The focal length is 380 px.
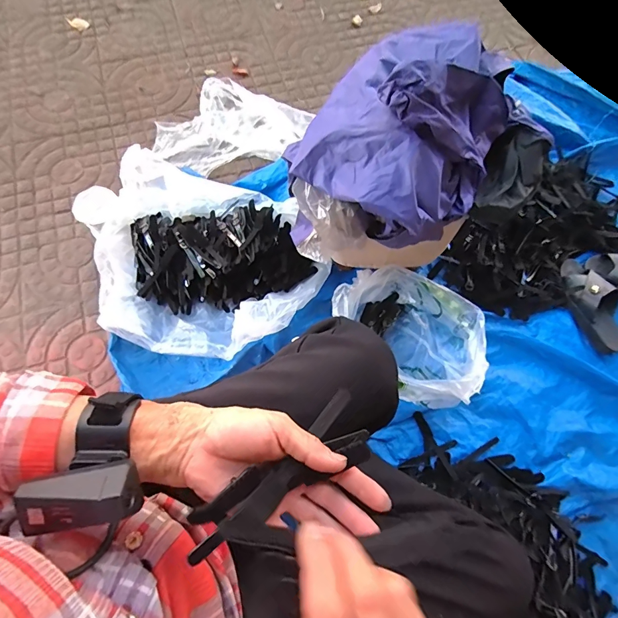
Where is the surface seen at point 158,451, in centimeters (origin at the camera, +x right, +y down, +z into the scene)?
(-10.5, 10.0, 26.6)

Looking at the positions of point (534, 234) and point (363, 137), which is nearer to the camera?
point (363, 137)

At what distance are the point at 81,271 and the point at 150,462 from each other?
0.77 meters

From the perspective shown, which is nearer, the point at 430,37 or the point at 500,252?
the point at 430,37

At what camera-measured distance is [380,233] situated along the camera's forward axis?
0.62 meters

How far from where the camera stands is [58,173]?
3.236 ft

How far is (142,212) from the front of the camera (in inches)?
33.55

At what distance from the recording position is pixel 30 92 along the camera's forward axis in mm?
1044

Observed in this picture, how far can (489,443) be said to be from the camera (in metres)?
0.77

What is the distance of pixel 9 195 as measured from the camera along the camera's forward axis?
37.40 inches

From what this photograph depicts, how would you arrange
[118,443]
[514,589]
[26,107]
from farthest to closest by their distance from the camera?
[26,107] > [514,589] > [118,443]

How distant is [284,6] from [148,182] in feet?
2.91

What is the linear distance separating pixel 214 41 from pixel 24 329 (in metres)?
1.02

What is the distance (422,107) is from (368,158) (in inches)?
3.75

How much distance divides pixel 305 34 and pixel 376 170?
970mm

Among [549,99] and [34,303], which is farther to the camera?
[549,99]

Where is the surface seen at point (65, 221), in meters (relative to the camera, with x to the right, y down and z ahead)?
(-0.590, -0.213, 0.922)

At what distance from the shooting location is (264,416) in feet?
0.90

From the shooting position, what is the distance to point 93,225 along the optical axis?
0.80 meters

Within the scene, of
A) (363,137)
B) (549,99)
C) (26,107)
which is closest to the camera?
(363,137)

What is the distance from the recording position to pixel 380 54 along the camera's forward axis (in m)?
0.61

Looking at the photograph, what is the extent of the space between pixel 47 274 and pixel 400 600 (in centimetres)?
97.1

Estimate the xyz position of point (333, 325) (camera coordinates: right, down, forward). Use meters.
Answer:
(0.027, 0.018, 0.424)
